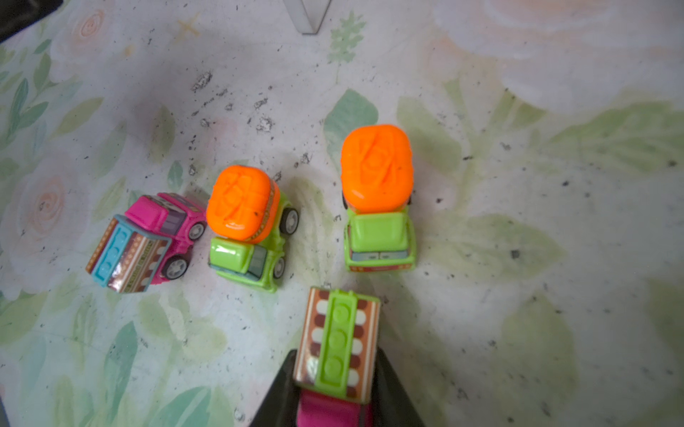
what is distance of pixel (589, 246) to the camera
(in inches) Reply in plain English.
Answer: About 3.5 in from the camera.
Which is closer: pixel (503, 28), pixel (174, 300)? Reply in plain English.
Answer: Pixel (503, 28) is in front.
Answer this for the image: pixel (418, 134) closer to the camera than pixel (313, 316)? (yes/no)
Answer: no
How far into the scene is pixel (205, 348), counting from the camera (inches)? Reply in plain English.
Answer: 5.0 in.
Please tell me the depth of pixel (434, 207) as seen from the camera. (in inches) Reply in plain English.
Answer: I'd estimate 4.3 in.
